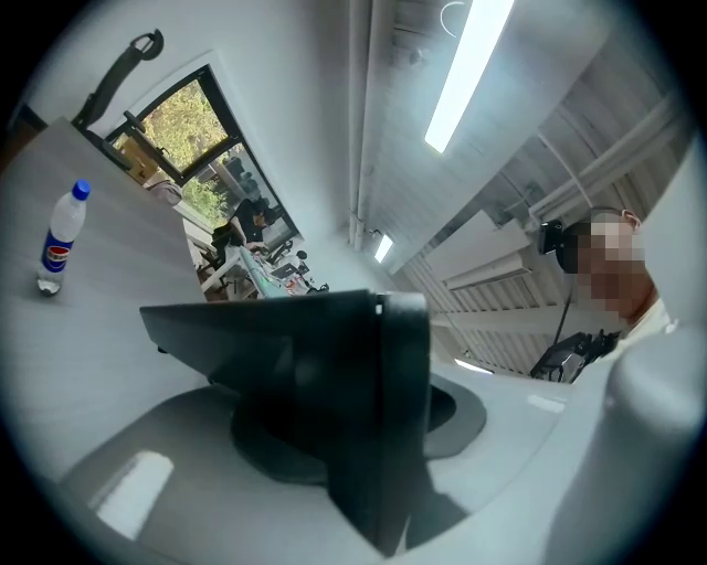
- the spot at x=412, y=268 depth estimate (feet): 12.4
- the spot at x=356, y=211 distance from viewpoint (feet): 10.4
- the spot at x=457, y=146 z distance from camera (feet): 4.0
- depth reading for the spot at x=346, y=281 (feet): 13.8
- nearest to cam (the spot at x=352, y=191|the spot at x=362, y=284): spot at x=352, y=191
